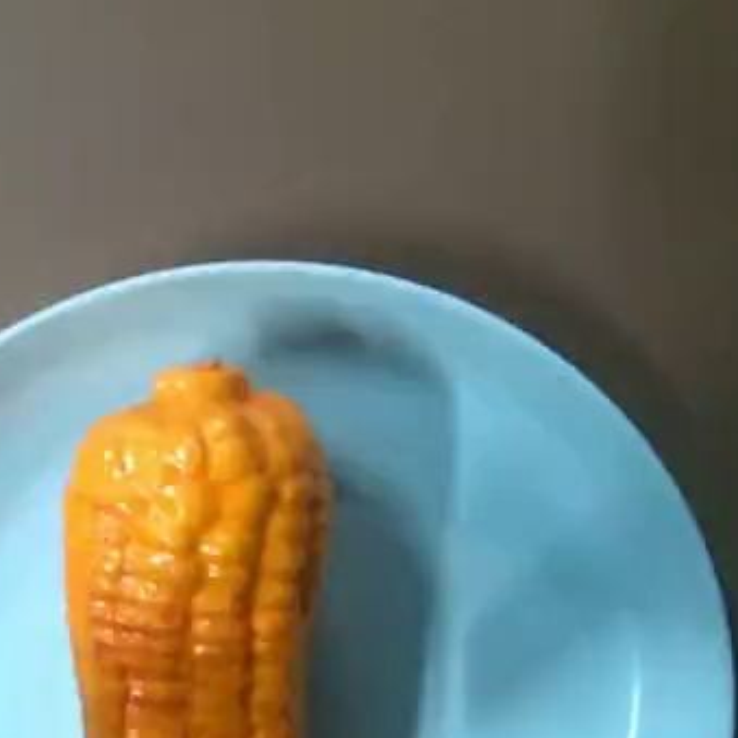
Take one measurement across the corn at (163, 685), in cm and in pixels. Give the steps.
Actual span ≈ 3.6 cm
Edges: (79, 685), (301, 685)
Span in pixels = 301 − 79 = 222 px
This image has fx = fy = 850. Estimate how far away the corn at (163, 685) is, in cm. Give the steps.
Depth = focal length × actual span ÷ span in pixels = 850 × 3.6 ÷ 222 = 13.8 cm
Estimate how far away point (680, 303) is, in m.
0.17
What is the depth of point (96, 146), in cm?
15.8
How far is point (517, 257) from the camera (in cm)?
16.7
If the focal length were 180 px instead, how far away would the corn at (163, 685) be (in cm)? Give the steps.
Depth = focal length × actual span ÷ span in pixels = 180 × 3.6 ÷ 222 = 2.9 cm
